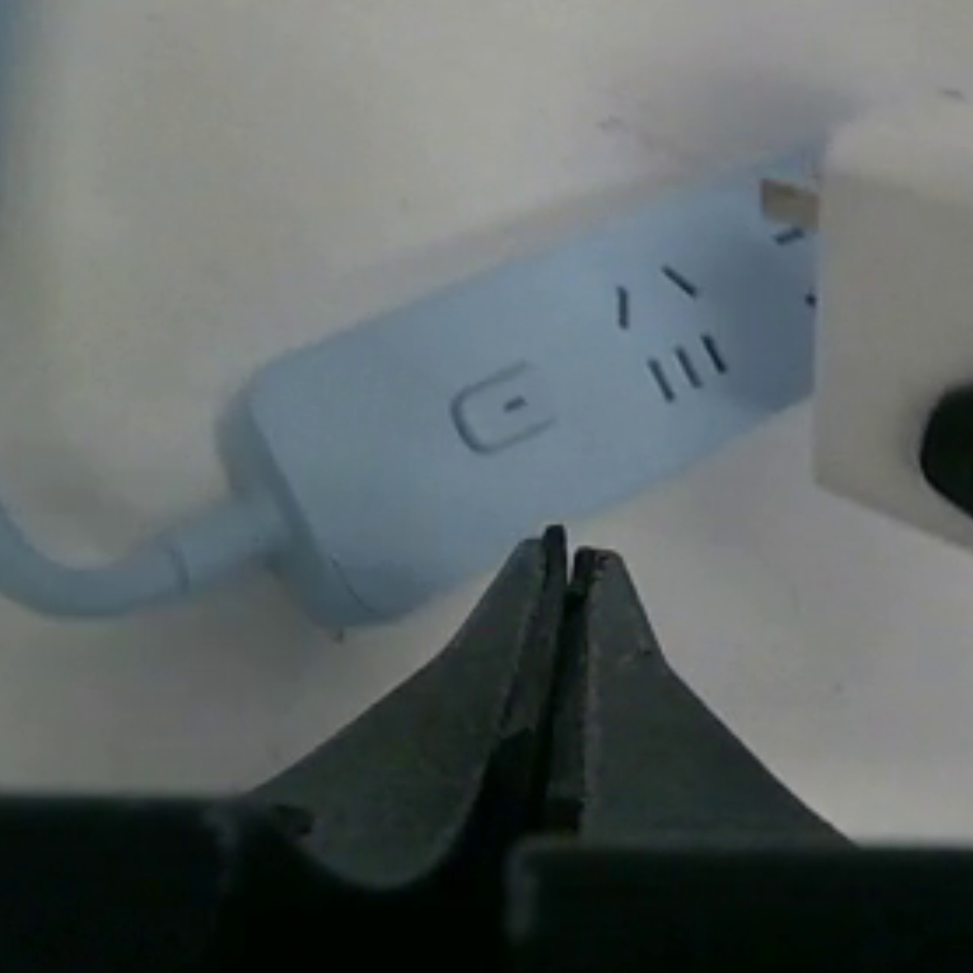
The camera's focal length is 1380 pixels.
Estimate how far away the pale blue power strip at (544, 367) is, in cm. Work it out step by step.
Actual size ≈ 4.3 cm
Edge pixels: (503, 267), (603, 506)
Size in the image = √((603 - 503)² + (506 - 267)²) = 259 px
Distance = focal length × actual size / size in the image = 1380 × 4.3 / 259 = 22.9 cm
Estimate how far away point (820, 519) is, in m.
0.305
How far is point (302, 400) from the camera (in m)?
0.204
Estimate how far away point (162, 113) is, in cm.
21.8
